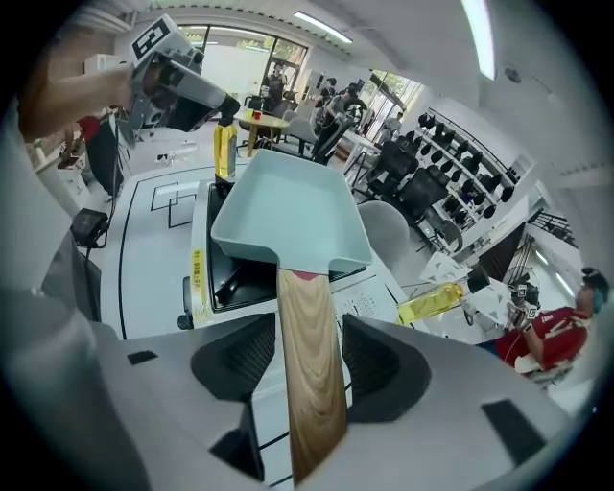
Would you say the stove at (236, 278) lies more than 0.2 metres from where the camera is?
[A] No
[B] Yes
[A]
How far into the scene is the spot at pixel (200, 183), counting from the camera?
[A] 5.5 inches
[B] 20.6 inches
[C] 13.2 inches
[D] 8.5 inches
[D]
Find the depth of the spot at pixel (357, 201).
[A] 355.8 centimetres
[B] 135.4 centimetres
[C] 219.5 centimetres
[C]
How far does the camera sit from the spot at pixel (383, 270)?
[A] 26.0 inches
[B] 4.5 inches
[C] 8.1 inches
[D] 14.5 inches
[D]
